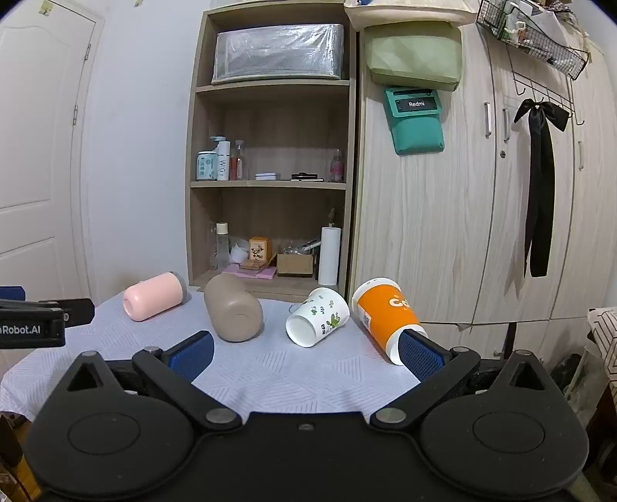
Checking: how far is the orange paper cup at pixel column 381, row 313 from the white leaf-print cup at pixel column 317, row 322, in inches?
~3.6 inches
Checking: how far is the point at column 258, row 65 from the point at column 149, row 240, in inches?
~37.5 inches
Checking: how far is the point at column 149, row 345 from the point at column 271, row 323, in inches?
~7.9 inches
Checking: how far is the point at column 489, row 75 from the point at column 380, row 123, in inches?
~15.5 inches
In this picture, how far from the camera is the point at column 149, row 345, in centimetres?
~36.0 centimetres
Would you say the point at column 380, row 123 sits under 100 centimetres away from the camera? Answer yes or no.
yes
